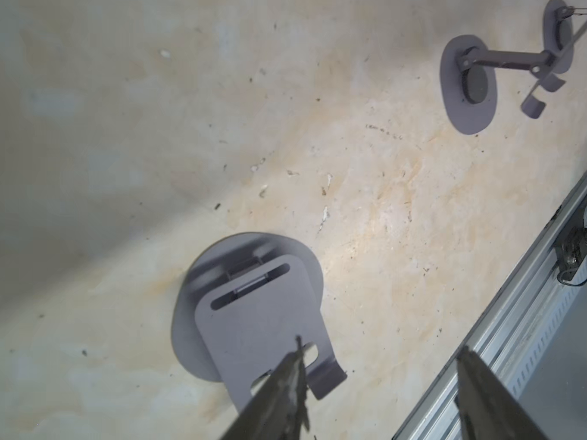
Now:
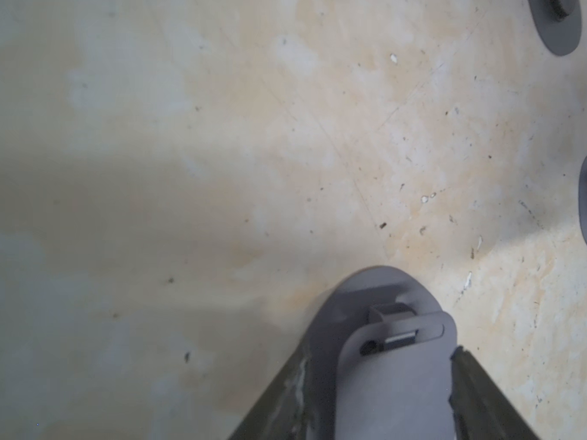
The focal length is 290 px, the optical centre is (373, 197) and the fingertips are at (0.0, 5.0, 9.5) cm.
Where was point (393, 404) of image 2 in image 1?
[257, 327]
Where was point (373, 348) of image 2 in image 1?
[227, 300]
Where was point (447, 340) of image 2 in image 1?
[296, 271]
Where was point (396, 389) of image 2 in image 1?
[259, 316]
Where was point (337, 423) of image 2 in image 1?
[213, 357]
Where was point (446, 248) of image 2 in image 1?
[293, 197]
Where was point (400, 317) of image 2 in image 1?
[247, 270]
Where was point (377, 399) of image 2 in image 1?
[242, 329]
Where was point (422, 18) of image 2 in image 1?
out of view
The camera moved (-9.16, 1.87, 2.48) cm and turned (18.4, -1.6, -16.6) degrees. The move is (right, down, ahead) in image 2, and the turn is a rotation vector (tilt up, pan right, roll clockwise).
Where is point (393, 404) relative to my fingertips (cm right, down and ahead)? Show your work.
Match in image 1: (257, 327)
Lens distortion: small
Without the rotation = (257, 327) rotated by (-18.4, 1.6, 16.6) degrees = (190, 408)
Parallax in x = 190 − 393 = -203 px
Pixels from centre = 190 − 373 = -183 px
Depth = (focal length × move right − pixels from centre × move ahead) ÷ parallax = (290 × (-9.16) − (-183) × 2.48) ÷ (-203) = (-2656.4 − (-453.84)) ÷ (-203) = -2202.56 ÷ (-203) = 10.9 cm
Right of the camera ≈ 0.7 cm
Down from the camera ≈ 7.3 cm
Offset = (right, down, depth) − fingertips = (0.7, 7.3, 10.9) − (0.0, 5.0, 9.5) = (0.7, 2.3, 1.4) cm
Between the fingers? no
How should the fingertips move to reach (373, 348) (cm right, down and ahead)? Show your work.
Match in image 1: (227, 300)
Lens distortion: small
Without the rotation = (227, 300) rotated by (-18.4, 1.6, 16.6) degrees = (174, 362)
Parallax in x = 174 − 373 = -199 px
Pixels from centre = 174 − 373 = -199 px
Depth = (focal length × move right − pixels from centre × move ahead) ÷ parallax = (290 × (-9.16) − (-199) × 2.48) ÷ (-199) = (-2656.4 − (-493.52)) ÷ (-199) = -2162.88 ÷ (-199) = 10.9 cm
Right of the camera ≈ 0.0 cm
Down from the camera ≈ 5.3 cm
Offset = (right, down, depth) − fingertips = (0.0, 5.3, 10.9) − (0.0, 5.0, 9.5) = (0.0, 0.3, 1.4) cm
Between the fingers? maybe
